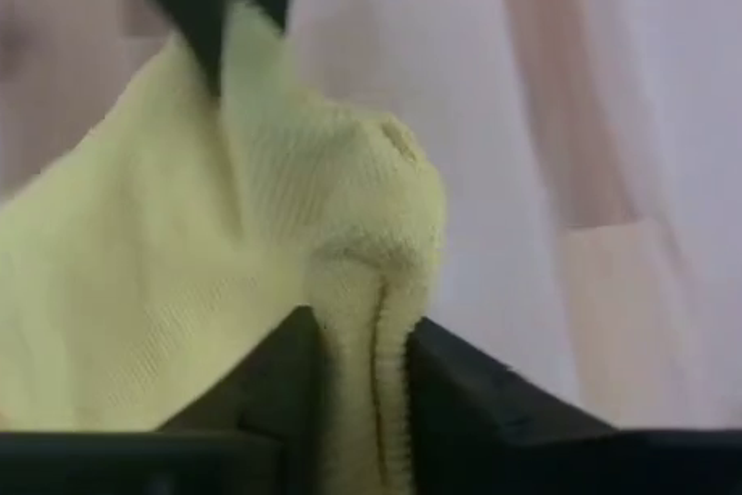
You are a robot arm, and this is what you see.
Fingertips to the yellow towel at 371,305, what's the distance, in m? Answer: About 0.014 m.
